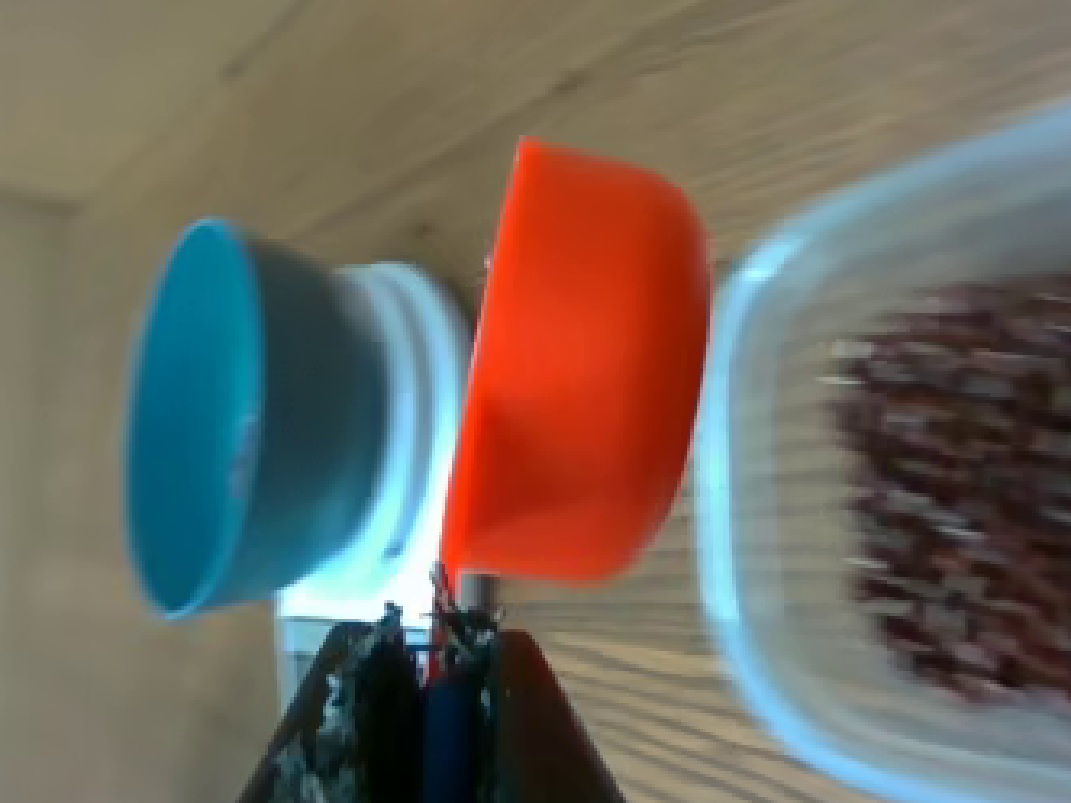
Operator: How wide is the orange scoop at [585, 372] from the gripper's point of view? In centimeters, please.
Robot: about 3.0 centimeters
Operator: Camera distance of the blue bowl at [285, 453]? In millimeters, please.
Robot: about 382 millimeters
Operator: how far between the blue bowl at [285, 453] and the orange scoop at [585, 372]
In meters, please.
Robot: about 0.270 meters
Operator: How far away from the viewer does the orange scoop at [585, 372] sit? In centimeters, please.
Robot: about 12.8 centimeters
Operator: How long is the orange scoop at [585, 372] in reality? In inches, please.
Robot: about 2.2 inches
